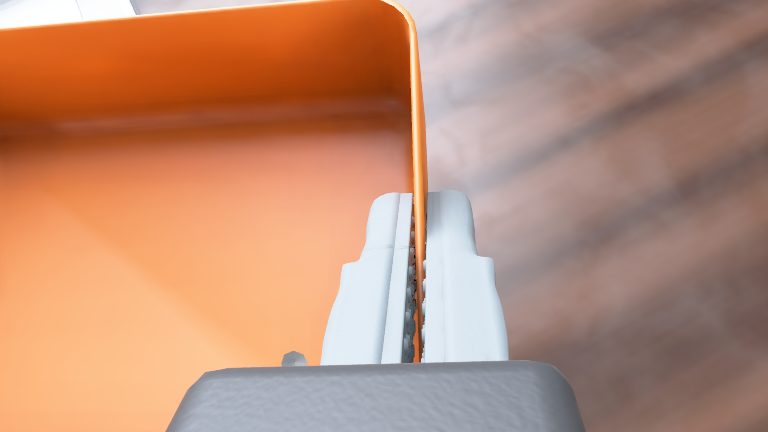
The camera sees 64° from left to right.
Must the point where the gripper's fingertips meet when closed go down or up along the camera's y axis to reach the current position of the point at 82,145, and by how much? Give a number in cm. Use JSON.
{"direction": "up", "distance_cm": 2.6}

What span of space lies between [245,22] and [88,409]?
0.395 ft

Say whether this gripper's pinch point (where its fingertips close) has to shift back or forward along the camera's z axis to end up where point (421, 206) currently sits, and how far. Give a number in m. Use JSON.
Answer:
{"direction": "back", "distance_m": 0.027}

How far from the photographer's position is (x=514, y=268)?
0.290 m

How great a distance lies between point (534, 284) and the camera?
28.6cm

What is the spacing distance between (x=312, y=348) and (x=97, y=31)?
0.367ft

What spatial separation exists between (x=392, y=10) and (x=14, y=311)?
14.9 cm

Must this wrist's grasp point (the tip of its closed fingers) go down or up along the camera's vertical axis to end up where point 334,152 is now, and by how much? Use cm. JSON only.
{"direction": "up", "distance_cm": 2.2}

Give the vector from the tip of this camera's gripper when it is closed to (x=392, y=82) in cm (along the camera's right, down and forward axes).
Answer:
(-0.8, -4.5, 3.4)

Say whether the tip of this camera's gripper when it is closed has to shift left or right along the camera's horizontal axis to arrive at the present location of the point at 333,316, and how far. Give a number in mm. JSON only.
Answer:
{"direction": "left", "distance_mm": 20}

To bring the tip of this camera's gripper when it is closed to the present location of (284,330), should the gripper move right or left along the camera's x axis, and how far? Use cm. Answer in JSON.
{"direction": "left", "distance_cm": 4.0}

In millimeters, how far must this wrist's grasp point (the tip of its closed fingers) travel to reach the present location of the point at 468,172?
152

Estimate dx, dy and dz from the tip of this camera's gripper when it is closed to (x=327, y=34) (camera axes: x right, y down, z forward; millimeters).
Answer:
(-27, -55, 15)

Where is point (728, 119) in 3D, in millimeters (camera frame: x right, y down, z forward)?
(173, -48, 311)

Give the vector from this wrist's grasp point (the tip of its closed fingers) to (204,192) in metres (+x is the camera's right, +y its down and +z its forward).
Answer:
(-0.070, -0.009, 0.037)

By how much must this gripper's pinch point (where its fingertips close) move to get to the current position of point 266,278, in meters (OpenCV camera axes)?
(-0.046, 0.018, 0.021)

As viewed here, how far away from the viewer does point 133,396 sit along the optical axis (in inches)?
7.03

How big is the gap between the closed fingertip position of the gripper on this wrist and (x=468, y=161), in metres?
0.155

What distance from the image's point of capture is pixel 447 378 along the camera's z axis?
48 mm

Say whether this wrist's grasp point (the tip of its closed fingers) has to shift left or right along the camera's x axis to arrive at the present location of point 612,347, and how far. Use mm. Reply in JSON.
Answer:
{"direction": "right", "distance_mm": 89}
